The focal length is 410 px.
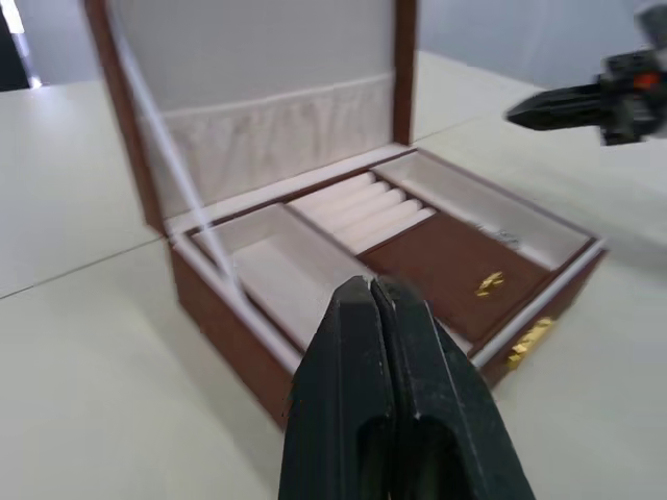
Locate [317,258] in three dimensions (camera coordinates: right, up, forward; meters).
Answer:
(-0.010, -0.006, 0.247)

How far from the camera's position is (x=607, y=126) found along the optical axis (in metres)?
0.311

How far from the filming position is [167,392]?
227 mm

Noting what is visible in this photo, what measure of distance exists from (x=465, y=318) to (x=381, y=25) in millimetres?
232

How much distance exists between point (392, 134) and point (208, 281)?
0.229 m

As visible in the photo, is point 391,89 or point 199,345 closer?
point 199,345

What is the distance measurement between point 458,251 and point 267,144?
14.7 cm

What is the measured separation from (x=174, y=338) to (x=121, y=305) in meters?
0.047

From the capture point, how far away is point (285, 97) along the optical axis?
280 mm

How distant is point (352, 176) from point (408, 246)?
0.086 meters

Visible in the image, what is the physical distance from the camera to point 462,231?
0.270 meters

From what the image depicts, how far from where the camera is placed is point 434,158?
34.7 cm

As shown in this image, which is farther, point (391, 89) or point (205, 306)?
point (391, 89)

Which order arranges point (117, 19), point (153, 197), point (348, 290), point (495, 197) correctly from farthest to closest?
point (495, 197) > point (153, 197) > point (117, 19) > point (348, 290)

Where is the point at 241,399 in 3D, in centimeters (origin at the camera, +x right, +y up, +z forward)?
(-5.2, -8.4, 22.8)

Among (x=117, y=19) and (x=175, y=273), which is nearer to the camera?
(x=117, y=19)

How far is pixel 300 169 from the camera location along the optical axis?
1.020 feet

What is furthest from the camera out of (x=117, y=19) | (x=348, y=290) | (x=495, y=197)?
(x=495, y=197)

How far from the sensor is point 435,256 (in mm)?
249

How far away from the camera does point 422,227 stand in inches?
10.73

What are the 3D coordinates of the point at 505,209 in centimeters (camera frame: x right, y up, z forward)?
(12.9, 2.9, 30.7)

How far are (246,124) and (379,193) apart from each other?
4.19 inches

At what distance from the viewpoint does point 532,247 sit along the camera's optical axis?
29.8 cm
